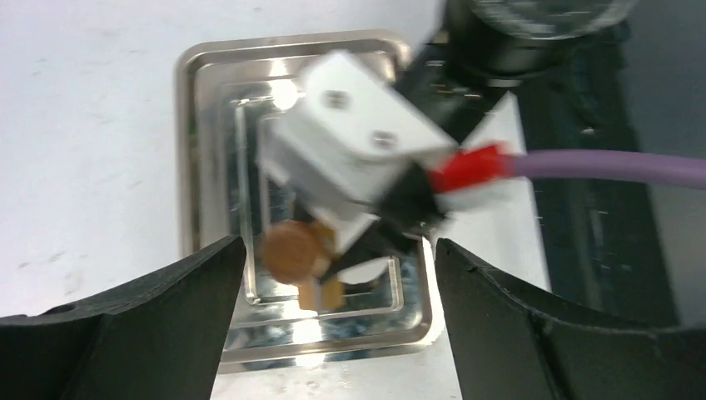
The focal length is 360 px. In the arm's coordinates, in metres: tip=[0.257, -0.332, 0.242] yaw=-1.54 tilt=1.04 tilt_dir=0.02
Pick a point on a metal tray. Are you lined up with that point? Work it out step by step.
Metal tray: at (239, 87)
Where the gripper would land if lowered vertically: (340, 250)
Offset right in the picture ≈ -0.118 m
Offset up in the picture ≈ 0.184 m
Picture right, in the arm's axes = (cos(yaw), sin(yaw)) = (cos(-1.54), sin(-1.54)) = (0.031, -1.000)
Picture up, in the arm's axes = (-sin(yaw), cos(yaw)) = (1.000, 0.031)
Move = offset right * picture right + offset up * picture up = -0.118 * (0.031, -1.000) + 0.184 * (1.000, 0.031) = (0.180, 0.124) m
New position = tip + move = (0.257, -0.332) + (0.180, 0.124) = (0.437, -0.208) m
Length of the move = sqrt(0.180^2 + 0.124^2) = 0.219 m
Lined up (within 0.02 m)? 0.219 >= 0.02, so no
